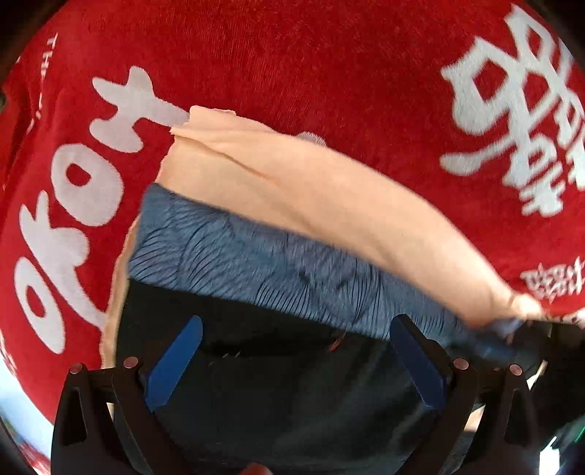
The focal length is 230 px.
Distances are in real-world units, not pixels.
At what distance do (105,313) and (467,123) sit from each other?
29.6cm

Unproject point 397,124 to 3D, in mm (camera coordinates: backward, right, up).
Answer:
(-131, 74, 89)

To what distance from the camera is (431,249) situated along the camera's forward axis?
20.1 centimetres

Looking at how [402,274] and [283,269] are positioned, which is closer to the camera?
[283,269]

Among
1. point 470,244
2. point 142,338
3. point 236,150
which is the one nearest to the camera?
point 142,338

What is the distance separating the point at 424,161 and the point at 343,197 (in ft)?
0.253

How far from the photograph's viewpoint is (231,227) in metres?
0.145

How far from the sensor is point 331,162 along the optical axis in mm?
182

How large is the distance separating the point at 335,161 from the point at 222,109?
4.40 inches

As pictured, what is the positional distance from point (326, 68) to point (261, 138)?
8.1cm

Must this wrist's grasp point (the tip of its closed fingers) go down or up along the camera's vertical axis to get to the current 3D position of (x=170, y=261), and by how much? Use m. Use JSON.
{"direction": "up", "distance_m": 0.027}

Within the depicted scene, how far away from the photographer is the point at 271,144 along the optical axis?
0.171 meters

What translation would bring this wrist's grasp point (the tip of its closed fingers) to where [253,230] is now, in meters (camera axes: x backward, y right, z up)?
(-0.018, -0.027, 0.047)

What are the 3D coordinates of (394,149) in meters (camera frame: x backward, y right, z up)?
(-0.156, 0.080, 0.080)

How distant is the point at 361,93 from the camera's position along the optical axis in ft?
0.391

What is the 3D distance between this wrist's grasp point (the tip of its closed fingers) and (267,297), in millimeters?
22

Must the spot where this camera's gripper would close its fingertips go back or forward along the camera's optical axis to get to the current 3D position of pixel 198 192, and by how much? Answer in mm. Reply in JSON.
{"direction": "forward", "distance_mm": 26}

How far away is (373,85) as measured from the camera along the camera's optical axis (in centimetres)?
11.0

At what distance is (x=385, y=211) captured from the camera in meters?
0.191

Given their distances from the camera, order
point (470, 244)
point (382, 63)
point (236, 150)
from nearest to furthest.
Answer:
point (382, 63) < point (236, 150) < point (470, 244)

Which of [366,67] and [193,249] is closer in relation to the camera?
[366,67]

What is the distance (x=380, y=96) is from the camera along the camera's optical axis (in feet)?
0.379

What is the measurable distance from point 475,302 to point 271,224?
271 millimetres

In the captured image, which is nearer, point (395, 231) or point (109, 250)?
point (109, 250)

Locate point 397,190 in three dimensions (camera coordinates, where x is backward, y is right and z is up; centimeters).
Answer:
(-19.4, 9.8, 5.6)

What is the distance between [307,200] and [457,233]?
0.184 meters

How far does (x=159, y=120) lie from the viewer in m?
0.163
